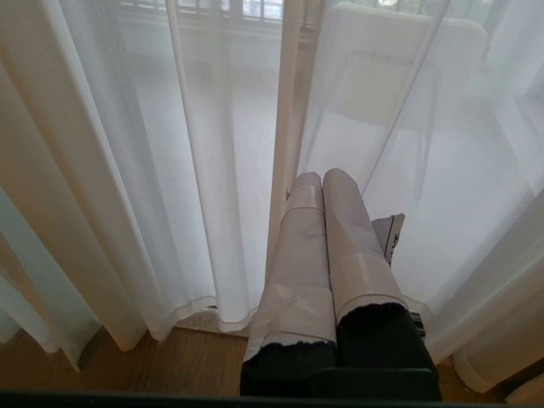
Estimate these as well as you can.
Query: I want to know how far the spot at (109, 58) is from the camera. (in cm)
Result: 50.6
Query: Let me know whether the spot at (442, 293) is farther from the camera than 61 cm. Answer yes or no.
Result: Yes.
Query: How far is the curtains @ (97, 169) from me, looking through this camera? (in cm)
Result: 60.6
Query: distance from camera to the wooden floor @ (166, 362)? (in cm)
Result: 103.9
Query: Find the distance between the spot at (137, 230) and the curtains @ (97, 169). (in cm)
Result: 18.4
